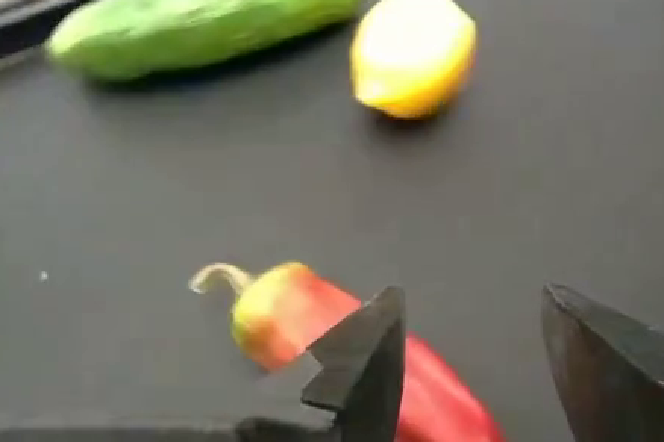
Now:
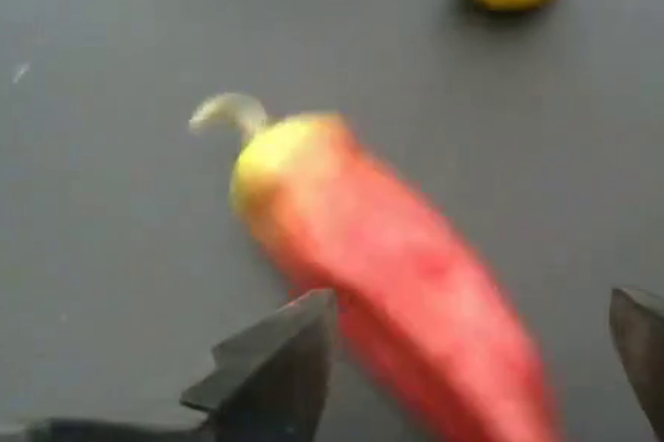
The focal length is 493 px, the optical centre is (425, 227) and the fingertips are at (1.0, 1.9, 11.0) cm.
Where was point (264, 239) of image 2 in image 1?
[266, 365]
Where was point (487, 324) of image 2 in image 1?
[443, 394]
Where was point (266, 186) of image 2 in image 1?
[259, 327]
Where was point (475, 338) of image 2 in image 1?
[437, 406]
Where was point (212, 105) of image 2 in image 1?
[203, 276]
